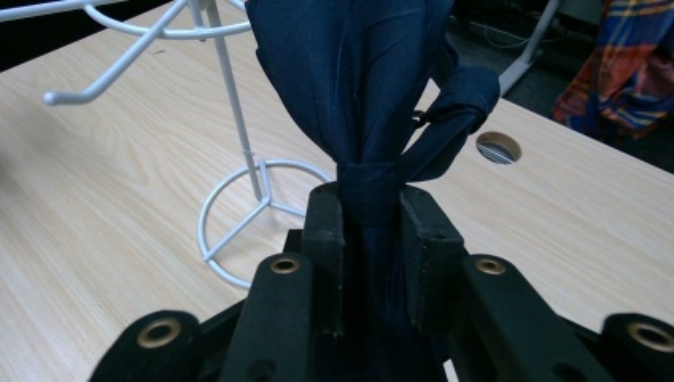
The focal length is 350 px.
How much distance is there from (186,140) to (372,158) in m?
0.336

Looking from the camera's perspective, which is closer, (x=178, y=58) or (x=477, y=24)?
(x=178, y=58)

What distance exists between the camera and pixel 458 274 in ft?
0.243

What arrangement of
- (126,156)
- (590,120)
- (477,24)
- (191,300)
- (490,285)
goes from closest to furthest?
(490,285) → (191,300) → (126,156) → (590,120) → (477,24)

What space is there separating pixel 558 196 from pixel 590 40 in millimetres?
1762

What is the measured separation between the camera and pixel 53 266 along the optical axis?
0.291m

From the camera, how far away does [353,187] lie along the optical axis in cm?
9.3

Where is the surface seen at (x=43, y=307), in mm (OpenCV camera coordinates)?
(-231, 93, 271)

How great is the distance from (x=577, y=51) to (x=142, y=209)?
1924mm

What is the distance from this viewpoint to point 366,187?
9.3cm

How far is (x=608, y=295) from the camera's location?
0.936 feet

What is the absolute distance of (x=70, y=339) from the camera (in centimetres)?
25.7

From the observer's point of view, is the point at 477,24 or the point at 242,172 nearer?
the point at 242,172

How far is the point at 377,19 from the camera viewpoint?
0.280ft

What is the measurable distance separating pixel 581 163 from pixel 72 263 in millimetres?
504

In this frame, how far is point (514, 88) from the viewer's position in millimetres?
1421

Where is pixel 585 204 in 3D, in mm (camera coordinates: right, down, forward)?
(246, 14, 339)

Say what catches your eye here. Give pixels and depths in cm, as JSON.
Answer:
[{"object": "bunched cloth", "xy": [358, 72], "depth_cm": 9.0}, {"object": "rack", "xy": [236, 104], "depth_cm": 21.8}]
